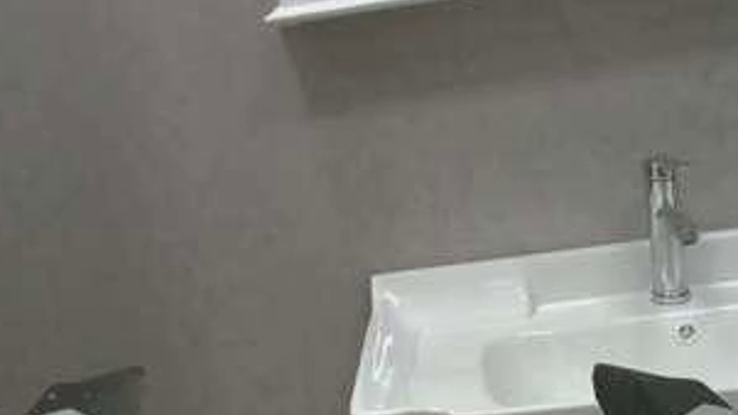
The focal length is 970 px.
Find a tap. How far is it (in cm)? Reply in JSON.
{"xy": [673, 234], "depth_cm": 123.6}
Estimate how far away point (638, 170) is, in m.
1.316
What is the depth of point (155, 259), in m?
1.407
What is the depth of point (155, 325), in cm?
142.0
